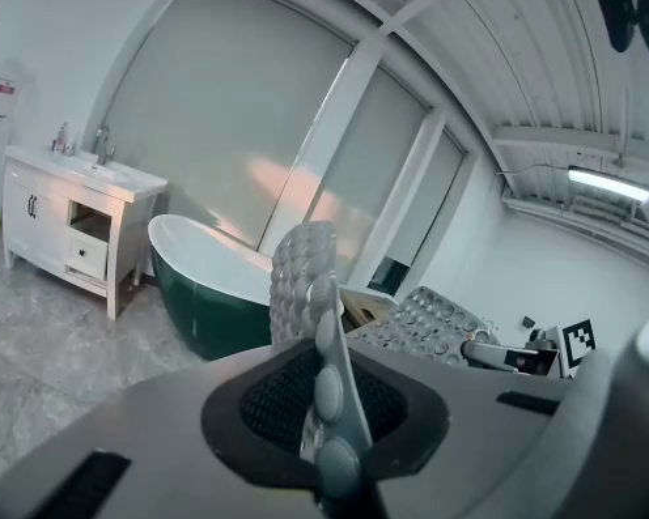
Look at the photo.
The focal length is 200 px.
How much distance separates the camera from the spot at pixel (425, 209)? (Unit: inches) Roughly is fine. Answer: 85
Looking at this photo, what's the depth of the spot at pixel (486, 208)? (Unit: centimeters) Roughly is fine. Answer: 233
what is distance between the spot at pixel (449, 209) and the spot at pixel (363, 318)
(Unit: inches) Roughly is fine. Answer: 72
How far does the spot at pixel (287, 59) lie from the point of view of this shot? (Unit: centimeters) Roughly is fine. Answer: 106
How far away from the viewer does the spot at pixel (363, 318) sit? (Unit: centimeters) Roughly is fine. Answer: 129
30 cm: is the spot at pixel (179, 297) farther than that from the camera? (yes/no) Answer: Yes
